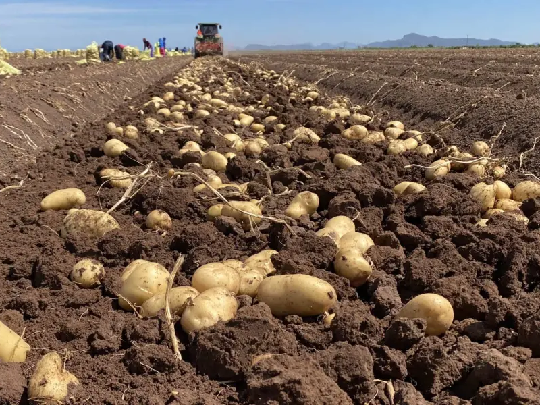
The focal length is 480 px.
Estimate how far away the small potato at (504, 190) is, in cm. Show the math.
Edges: (495, 189), (513, 189)
True size ≈ 14.4 cm
Size in pixels = 513 − 495 = 18 px
Depth = focal length × true size ÷ size in pixels = 480 × 14.4 ÷ 18 = 384.0 cm
